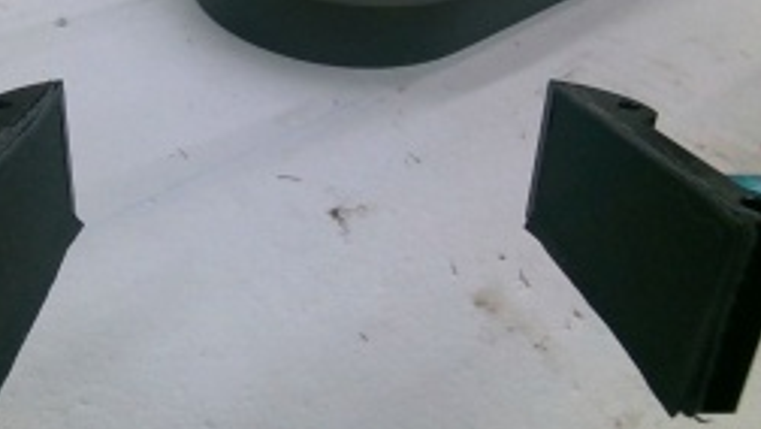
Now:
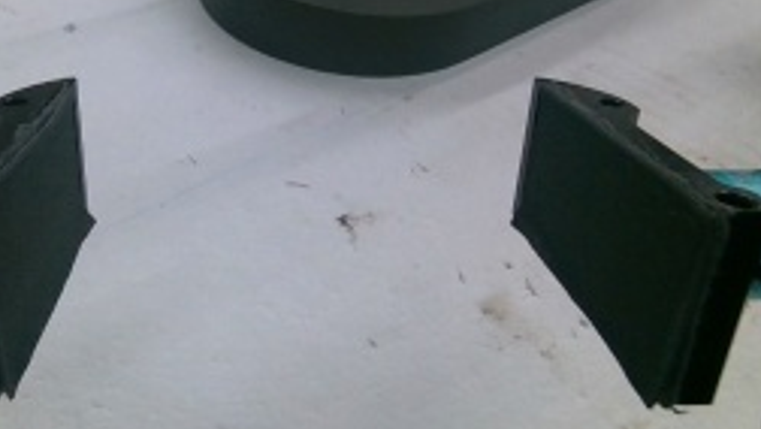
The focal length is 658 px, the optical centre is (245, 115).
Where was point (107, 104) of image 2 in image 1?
[98, 98]
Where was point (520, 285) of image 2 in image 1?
[514, 276]
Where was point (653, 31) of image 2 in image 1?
[651, 19]
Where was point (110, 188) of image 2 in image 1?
[100, 182]
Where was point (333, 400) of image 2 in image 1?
[323, 394]
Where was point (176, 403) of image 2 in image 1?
[165, 399]
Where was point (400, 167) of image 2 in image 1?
[393, 159]
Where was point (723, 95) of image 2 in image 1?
[721, 82]
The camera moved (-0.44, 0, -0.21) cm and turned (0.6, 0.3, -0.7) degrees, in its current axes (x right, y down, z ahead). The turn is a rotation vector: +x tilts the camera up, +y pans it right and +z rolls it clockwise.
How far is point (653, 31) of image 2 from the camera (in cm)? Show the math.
Match in image 1: (651, 19)
Lens distortion: small
With the camera's turn undone = (651, 19) rotated by (-0.6, -0.3, 0.7) degrees = (647, 31)
Parallax in x = 647 − 653 = -6 px, too small to triangulate
Estimated depth ≈ 32.3 cm
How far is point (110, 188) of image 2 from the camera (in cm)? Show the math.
Match in image 1: (100, 182)
Lens distortion: small
With the camera's turn undone = (100, 182) rotated by (-0.6, -0.3, 0.7) degrees = (95, 187)
Parallax in x = 95 − 110 = -15 px
Pixels from centre = 95 − 245 = -150 px
Depth = (focal length × move right − pixels from centre × move ahead) / parallax = (658 × (-0.44) − (-150) × (-0.21)) / (-15) = (-289.52 − 31.5) / (-15) = -321.02 / (-15) = 21.4 cm
